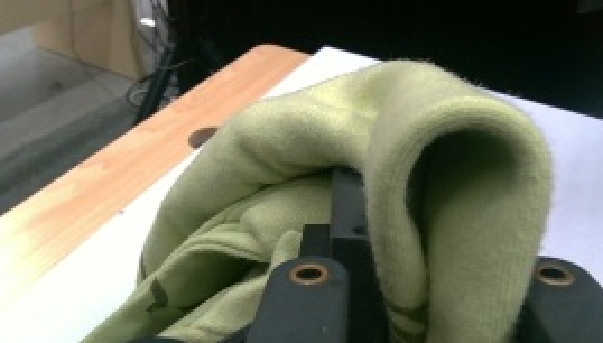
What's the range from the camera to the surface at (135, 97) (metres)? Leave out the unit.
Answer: 1.974
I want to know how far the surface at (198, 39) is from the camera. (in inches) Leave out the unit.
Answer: 64.9
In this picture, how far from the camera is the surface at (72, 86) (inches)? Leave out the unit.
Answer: 80.0
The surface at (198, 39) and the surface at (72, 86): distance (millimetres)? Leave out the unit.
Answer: 689
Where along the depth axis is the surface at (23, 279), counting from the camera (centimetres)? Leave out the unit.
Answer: 39.7
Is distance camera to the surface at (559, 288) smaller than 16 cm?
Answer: yes
